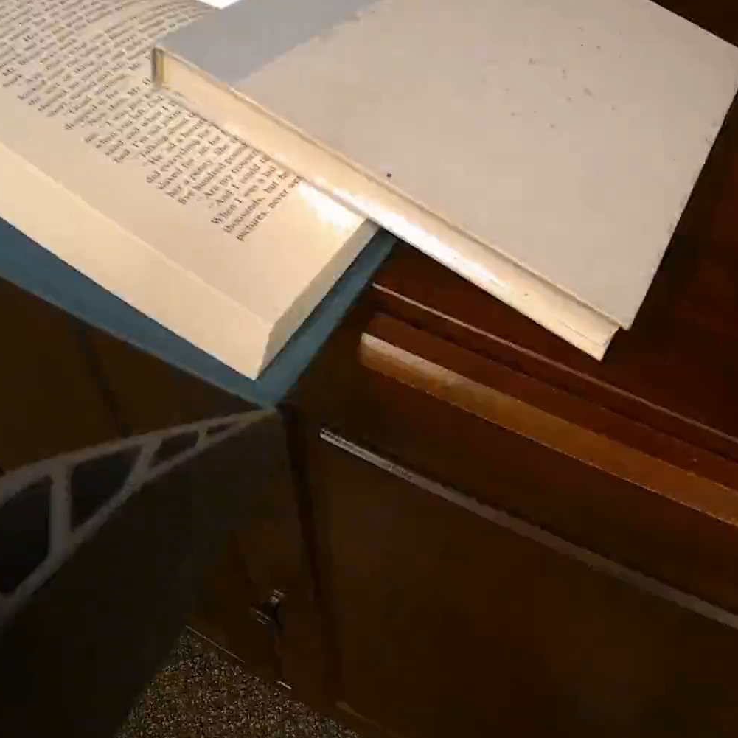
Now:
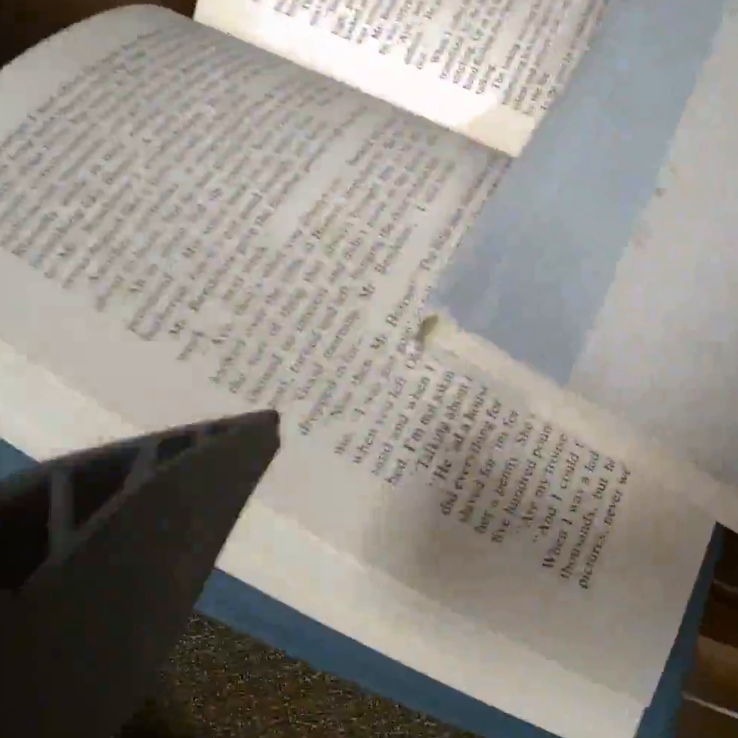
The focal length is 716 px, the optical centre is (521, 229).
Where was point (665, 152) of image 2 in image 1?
[372, 5]
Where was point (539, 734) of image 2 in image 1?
[190, 348]
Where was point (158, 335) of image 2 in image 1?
out of view
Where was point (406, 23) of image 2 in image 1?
out of view
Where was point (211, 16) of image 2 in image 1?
out of view
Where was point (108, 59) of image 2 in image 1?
out of view
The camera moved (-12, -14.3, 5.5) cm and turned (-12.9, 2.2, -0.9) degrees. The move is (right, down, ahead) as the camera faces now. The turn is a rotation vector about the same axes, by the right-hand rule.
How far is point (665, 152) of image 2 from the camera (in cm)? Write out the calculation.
In image 1: (372, 5)
Lens distortion: small
Without the rotation = (372, 5) rotated by (12.9, -2.2, 0.9) degrees = (331, -195)
Shift in y = -195 - 152 = -347 px
Pixels from centre = -195 - 229 = -424 px
Depth = (focal length · move down - pixels from centre · move ahead) / shift = (716 · (-14.3) - (-424) · 5.5) / (-347) = (-10238.8 - (-2332)) / (-347) = -7906.8 / (-347) = 22.8 cm
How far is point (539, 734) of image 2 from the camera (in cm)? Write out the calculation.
In image 1: (190, 348)
Lens distortion: too large to triangulate
Estimated depth ≈ 17.0 cm
